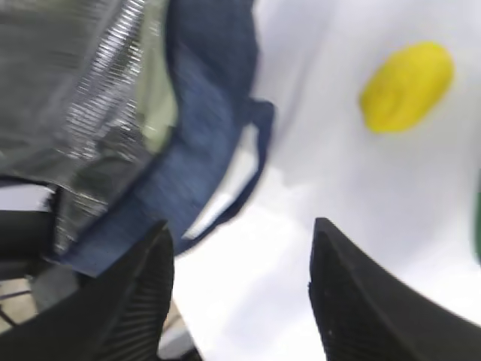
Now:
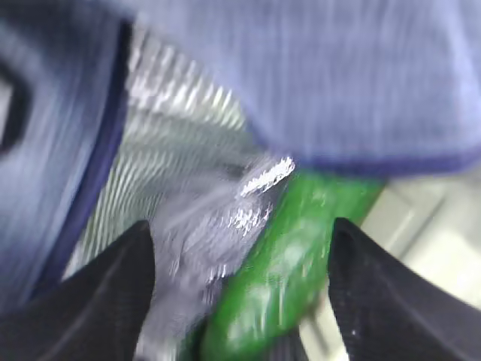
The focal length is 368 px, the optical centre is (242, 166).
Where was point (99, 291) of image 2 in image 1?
on the gripper
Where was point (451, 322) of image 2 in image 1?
on the gripper
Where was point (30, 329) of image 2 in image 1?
on the gripper
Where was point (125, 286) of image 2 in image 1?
on the gripper
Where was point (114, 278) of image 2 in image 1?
on the gripper
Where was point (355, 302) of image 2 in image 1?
on the gripper
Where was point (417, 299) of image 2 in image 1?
on the gripper
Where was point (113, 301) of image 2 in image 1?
on the gripper
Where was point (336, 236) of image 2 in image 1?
on the gripper
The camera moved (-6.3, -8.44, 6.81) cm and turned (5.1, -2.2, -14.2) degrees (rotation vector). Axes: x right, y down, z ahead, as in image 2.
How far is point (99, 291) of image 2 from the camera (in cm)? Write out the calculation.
Match in image 1: it moves with the camera, so can't triangulate
Depth by eye: about 7.8 cm
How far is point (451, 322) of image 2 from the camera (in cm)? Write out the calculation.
Match in image 1: it moves with the camera, so can't triangulate
Depth by eye: about 6.6 cm
